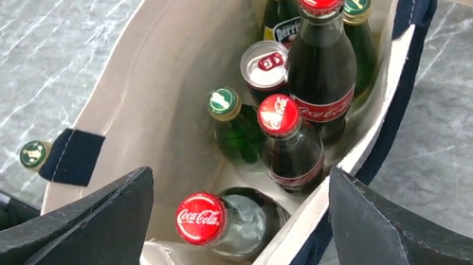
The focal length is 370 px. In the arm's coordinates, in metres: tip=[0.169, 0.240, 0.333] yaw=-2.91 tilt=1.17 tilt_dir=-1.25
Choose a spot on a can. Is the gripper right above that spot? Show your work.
Can: pixel (264, 59)
Where the gripper would land: (302, 222)
Gap right in the image ≈ -0.021 m
Gap up in the image ≈ 0.153 m
Image right, in the arm's axes = (cos(yaw), sin(yaw)) = (cos(-2.91), sin(-2.91)) = (-0.973, -0.230)
Image up, in the arm's axes = (-sin(yaw), cos(yaw)) = (0.230, -0.973)
Move = gap right * image right + gap up * image up = -0.021 * (-0.973, -0.230) + 0.153 * (0.230, -0.973) = (0.056, -0.144) m
New position = tip + move = (0.169, 0.240) + (0.056, -0.144) = (0.225, 0.096) m
Length of the move = sqrt(0.056^2 + (-0.144)^2) = 0.155 m
Lined up (within 0.02 m)? 0.155 >= 0.02, so no
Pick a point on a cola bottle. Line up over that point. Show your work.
Cola bottle: pixel (321, 62)
Where the gripper would land: (302, 222)
Gap right in the image ≈ 0.034 m
Gap up in the image ≈ 0.101 m
Image right, in the arm's axes = (cos(yaw), sin(yaw)) = (cos(-2.91), sin(-2.91)) = (-0.973, -0.230)
Image up, in the arm's axes = (-sin(yaw), cos(yaw)) = (0.230, -0.973)
Move = gap right * image right + gap up * image up = 0.034 * (-0.973, -0.230) + 0.101 * (0.230, -0.973) = (-0.010, -0.106) m
New position = tip + move = (0.169, 0.240) + (-0.010, -0.106) = (0.159, 0.134) m
Length of the move = sqrt((-0.010)^2 + (-0.106)^2) = 0.106 m
Already lined up (within 0.02 m)? 0.106 >= 0.02, so no
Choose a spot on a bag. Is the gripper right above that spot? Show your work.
Bag: pixel (180, 46)
Where the gripper would land: (302, 222)
Gap right in the image ≈ -0.089 m
Gap up in the image ≈ 0.143 m
Image right, in the arm's axes = (cos(yaw), sin(yaw)) = (cos(-2.91), sin(-2.91)) = (-0.973, -0.230)
Image up, in the arm's axes = (-sin(yaw), cos(yaw)) = (0.230, -0.973)
Move = gap right * image right + gap up * image up = -0.089 * (-0.973, -0.230) + 0.143 * (0.230, -0.973) = (0.119, -0.119) m
New position = tip + move = (0.169, 0.240) + (0.119, -0.119) = (0.288, 0.121) m
Length of the move = sqrt(0.119^2 + (-0.119)^2) = 0.168 m
Lined up (within 0.02 m)? 0.168 >= 0.02, so no
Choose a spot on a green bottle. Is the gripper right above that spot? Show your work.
Green bottle: pixel (356, 4)
Where the gripper would land: (302, 222)
Gap right in the image ≈ 0.066 m
Gap up in the image ≈ 0.170 m
Image right, in the arm's axes = (cos(yaw), sin(yaw)) = (cos(-2.91), sin(-2.91)) = (-0.973, -0.230)
Image up, in the arm's axes = (-sin(yaw), cos(yaw)) = (0.230, -0.973)
Move = gap right * image right + gap up * image up = 0.066 * (-0.973, -0.230) + 0.170 * (0.230, -0.973) = (-0.025, -0.181) m
New position = tip + move = (0.169, 0.240) + (-0.025, -0.181) = (0.144, 0.059) m
Length of the move = sqrt((-0.025)^2 + (-0.181)^2) = 0.183 m
Lined up (within 0.02 m)? 0.183 >= 0.02, so no
